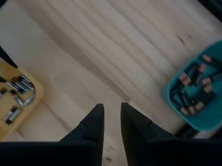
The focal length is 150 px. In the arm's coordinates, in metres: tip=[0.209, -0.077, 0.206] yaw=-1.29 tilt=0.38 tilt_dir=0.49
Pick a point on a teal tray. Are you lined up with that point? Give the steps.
Teal tray: at (204, 85)
Spot straight below the gripper: (107, 93)
Gap right in the image ≈ 0.196 m
Gap up in the image ≈ 0.017 m
Image right, in the arm's axes = (cos(yaw), sin(yaw)) = (cos(-1.29), sin(-1.29)) = (0.277, -0.961)
Image up, in the arm's axes = (-sin(yaw), cos(yaw)) = (0.961, 0.277)
Move = gap right × image right + gap up × image up = 0.196 × (0.277, -0.961) + 0.017 × (0.961, 0.277) = (0.071, -0.184) m
New position = tip + move = (0.209, -0.077) + (0.071, -0.184) = (0.280, -0.261) m
Length of the move = √(0.071² + (-0.184)²) = 0.197 m
Lined up (within 0.02 m)? 0.197 ≥ 0.02, so no
